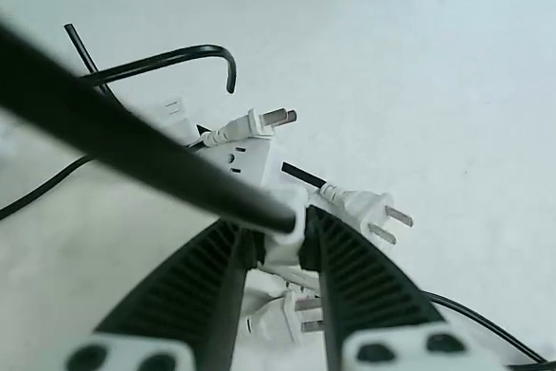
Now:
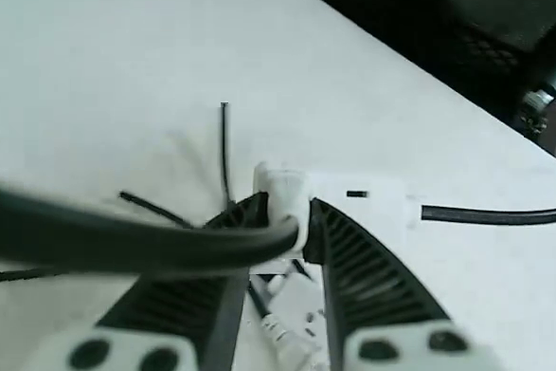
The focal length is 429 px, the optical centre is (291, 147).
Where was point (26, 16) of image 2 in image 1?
out of view
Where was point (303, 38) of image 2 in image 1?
out of view
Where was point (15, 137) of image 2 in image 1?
out of view
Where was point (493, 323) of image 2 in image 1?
[427, 111]
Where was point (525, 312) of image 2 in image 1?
[455, 92]
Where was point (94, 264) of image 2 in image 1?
on the gripper
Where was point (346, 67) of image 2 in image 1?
out of view
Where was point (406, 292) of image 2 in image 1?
on the gripper
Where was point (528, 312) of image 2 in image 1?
[458, 91]
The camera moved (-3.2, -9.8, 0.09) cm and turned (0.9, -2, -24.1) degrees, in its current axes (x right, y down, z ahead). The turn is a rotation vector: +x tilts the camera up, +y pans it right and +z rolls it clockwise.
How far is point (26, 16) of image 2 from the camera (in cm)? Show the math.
Same point in image 1: out of view, so can't triangulate
Estimated depth: about 36.4 cm
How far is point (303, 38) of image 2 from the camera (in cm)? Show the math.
Same point in image 1: out of view, so can't triangulate
Estimated depth: about 42.6 cm
